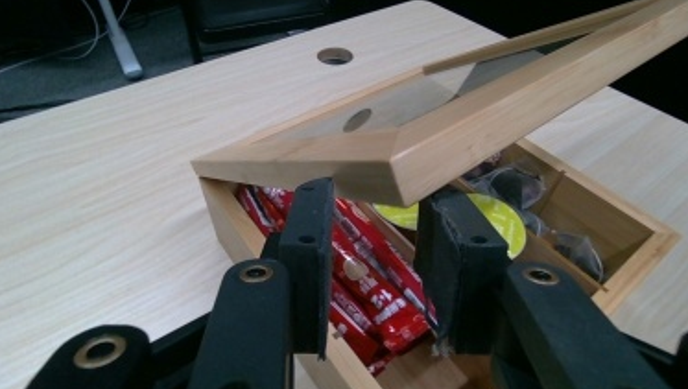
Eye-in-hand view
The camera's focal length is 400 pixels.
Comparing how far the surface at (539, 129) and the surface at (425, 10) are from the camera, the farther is the surface at (425, 10).
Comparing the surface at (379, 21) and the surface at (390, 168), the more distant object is the surface at (379, 21).
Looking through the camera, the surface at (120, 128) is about 431 millimetres away.
